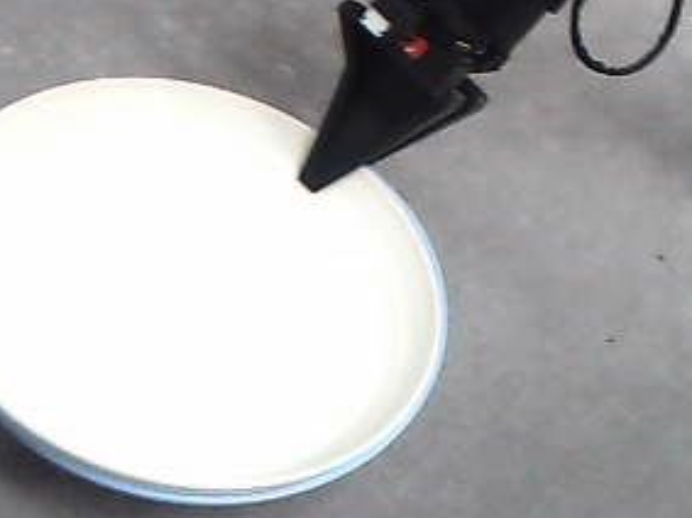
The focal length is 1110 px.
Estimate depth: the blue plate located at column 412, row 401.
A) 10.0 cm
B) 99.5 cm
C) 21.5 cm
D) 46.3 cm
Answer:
D
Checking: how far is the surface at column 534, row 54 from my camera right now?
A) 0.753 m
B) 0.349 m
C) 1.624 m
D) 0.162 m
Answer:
A
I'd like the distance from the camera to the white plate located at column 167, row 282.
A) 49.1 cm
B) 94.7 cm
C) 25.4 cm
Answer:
A
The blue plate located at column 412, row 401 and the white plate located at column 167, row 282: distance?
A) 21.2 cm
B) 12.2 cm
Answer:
B
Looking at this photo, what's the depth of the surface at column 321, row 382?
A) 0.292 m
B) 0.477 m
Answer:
B
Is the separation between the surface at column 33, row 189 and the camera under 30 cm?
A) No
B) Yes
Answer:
A
